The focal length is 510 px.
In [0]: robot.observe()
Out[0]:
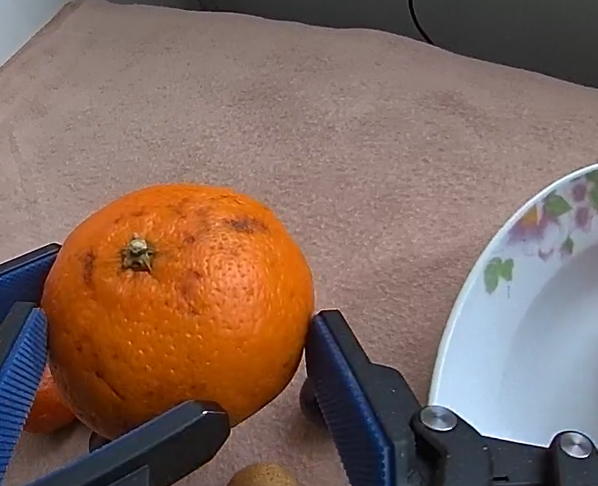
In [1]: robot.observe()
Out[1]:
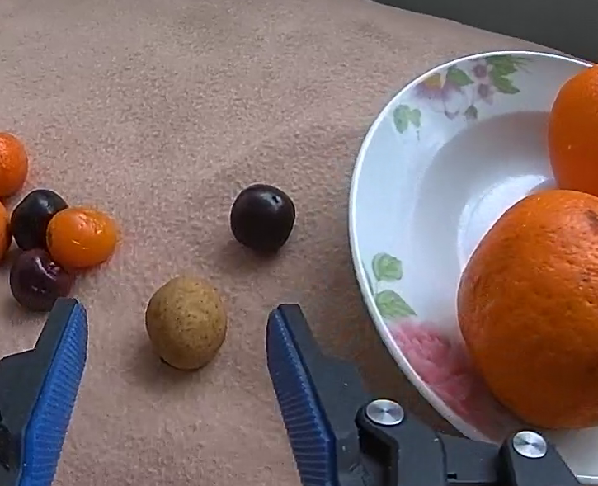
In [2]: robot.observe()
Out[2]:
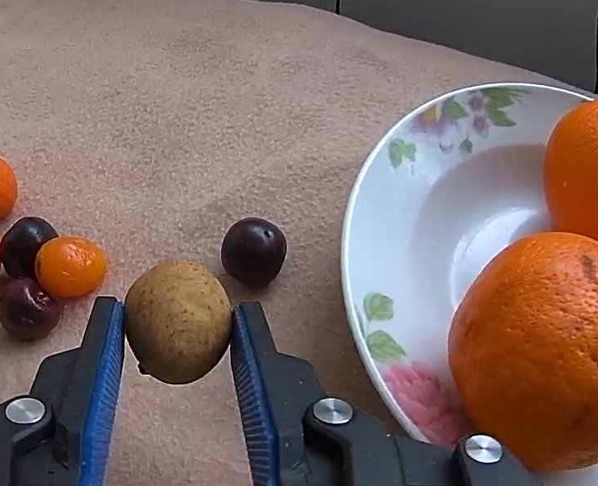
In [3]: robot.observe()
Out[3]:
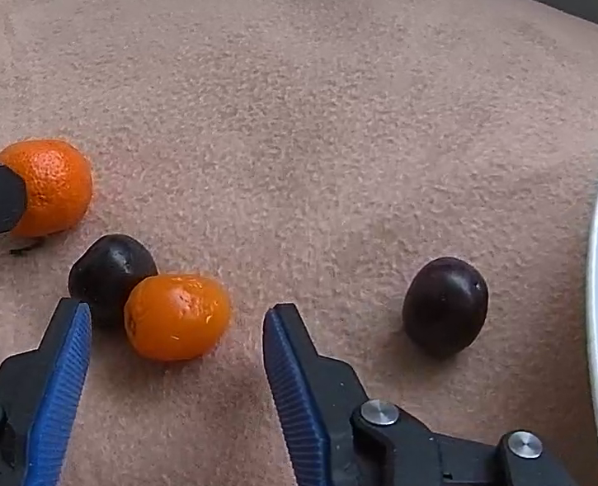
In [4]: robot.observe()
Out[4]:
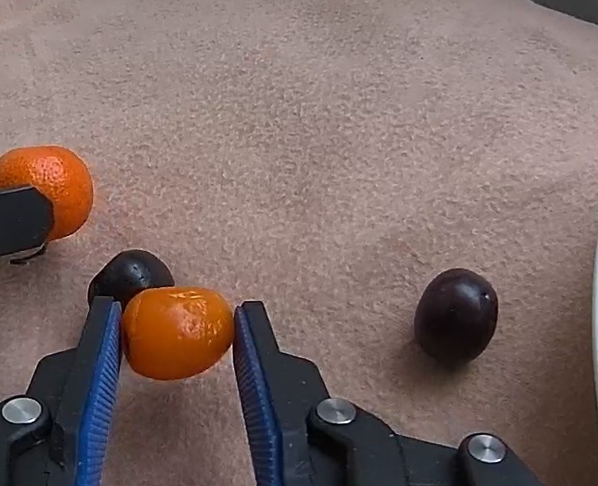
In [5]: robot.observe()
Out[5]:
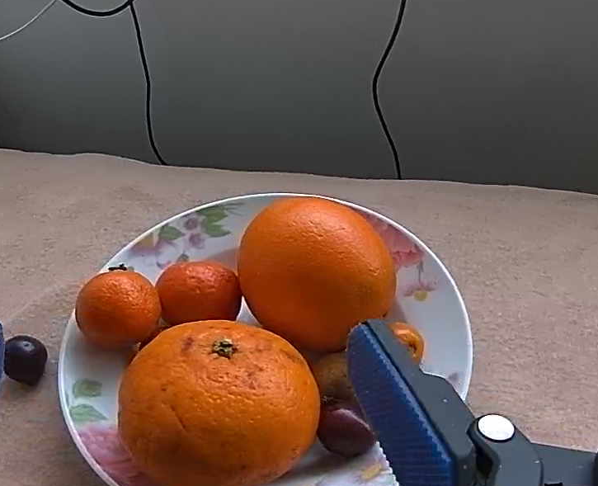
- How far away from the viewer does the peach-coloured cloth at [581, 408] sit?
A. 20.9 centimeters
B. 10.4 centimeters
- A
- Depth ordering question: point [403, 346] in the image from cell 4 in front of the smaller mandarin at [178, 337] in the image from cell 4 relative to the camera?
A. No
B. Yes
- A
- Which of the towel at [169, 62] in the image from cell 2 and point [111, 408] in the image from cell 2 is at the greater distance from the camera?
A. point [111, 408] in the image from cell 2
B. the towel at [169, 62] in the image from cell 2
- B
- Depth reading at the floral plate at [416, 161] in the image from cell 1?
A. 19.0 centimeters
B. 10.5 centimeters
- A
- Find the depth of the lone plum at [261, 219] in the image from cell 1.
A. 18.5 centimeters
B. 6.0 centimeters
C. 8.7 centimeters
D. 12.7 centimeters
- A
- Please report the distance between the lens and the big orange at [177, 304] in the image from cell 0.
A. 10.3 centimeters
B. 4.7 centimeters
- A
